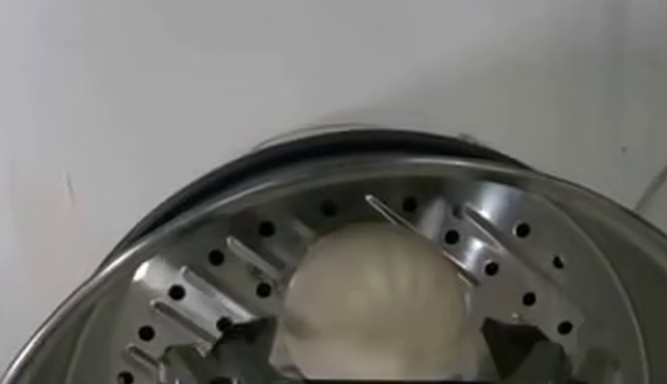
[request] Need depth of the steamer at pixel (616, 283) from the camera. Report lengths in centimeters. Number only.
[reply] 25.3
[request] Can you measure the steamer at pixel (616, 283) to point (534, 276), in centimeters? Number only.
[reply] 4.0
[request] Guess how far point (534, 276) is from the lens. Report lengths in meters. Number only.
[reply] 0.251
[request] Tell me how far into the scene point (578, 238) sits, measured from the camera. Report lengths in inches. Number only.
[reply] 9.8
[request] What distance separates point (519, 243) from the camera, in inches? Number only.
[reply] 9.8
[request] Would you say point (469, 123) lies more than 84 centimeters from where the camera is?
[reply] No.
